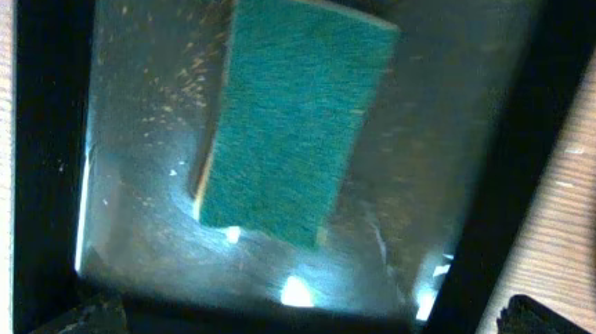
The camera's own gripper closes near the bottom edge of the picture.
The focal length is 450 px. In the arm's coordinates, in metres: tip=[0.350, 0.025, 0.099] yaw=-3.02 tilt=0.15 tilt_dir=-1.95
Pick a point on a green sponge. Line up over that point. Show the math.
Green sponge: at (292, 115)
Spot straight below the gripper: (295, 184)
Offset right in the image ~ -0.001 m
Offset up in the image ~ 0.027 m
Image right, in the arm's axes = (cos(yaw), sin(yaw)) = (cos(-3.02), sin(-3.02)) = (-0.993, -0.121)
Image up, in the arm's axes = (-sin(yaw), cos(yaw)) = (0.121, -0.993)
Move = offset right * image right + offset up * image up = -0.001 * (-0.993, -0.121) + 0.027 * (0.121, -0.993) = (0.004, -0.027) m
New position = tip + move = (0.350, 0.025) + (0.004, -0.027) = (0.354, -0.002) m
Length of the move = sqrt(0.004**2 + (-0.027)**2) = 0.027 m
Lined up before moving (within 0.02 m)? 0.027 >= 0.02, so no
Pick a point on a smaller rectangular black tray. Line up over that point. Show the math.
Smaller rectangular black tray: at (517, 118)
Spot straight below the gripper: (295, 184)
Offset right in the image ~ 0.092 m
Offset up in the image ~ 0.022 m
Image right, in the arm's axes = (cos(yaw), sin(yaw)) = (cos(-3.02), sin(-3.02)) = (-0.993, -0.121)
Image up, in the arm's axes = (-sin(yaw), cos(yaw)) = (0.121, -0.993)
Move = offset right * image right + offset up * image up = 0.092 * (-0.993, -0.121) + 0.022 * (0.121, -0.993) = (-0.089, -0.033) m
New position = tip + move = (0.350, 0.025) + (-0.089, -0.033) = (0.261, -0.008) m
Length of the move = sqrt((-0.089)**2 + (-0.033)**2) = 0.095 m
Lined up before moving (within 0.02 m)? 0.095 >= 0.02, so no
